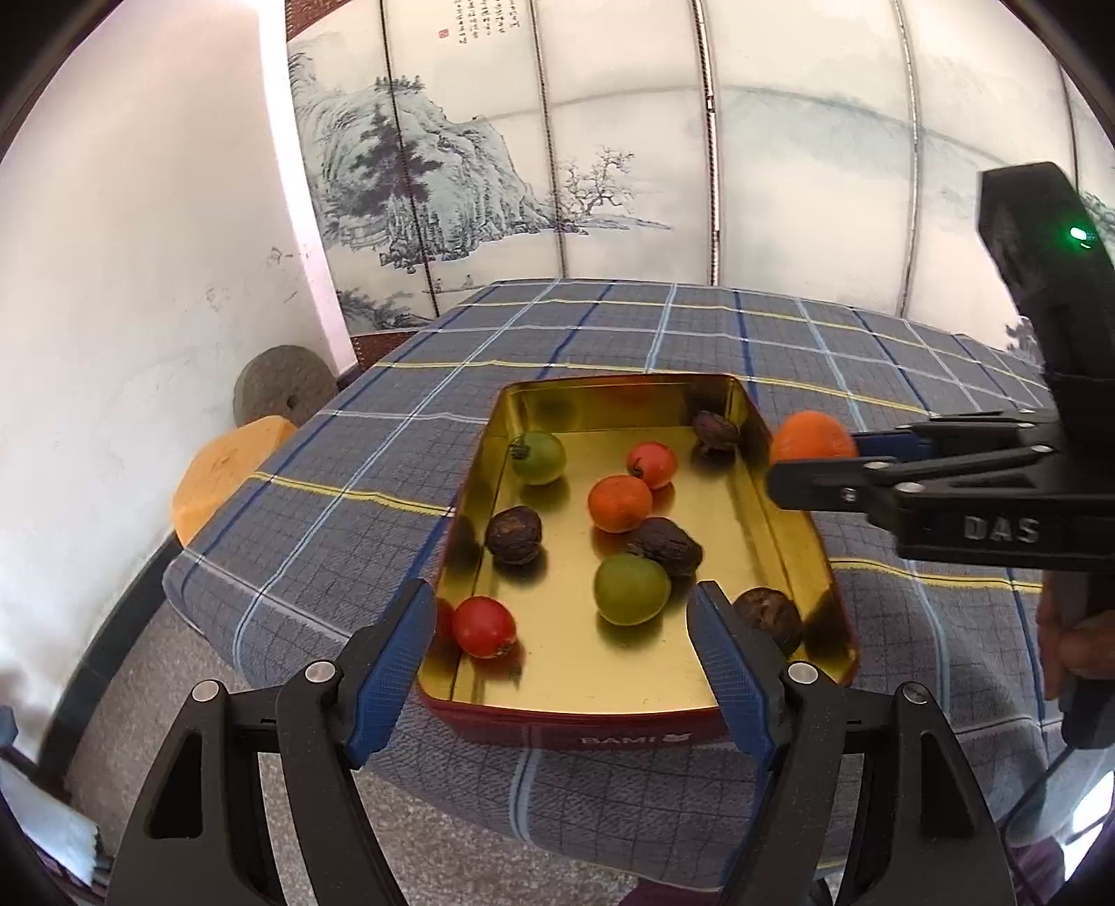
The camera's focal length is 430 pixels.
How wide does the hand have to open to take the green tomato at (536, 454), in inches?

1.4 in

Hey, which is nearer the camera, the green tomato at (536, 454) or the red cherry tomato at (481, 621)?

the red cherry tomato

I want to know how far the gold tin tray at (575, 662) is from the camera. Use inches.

7.6 in

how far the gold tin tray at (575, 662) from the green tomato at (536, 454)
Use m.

0.133 m

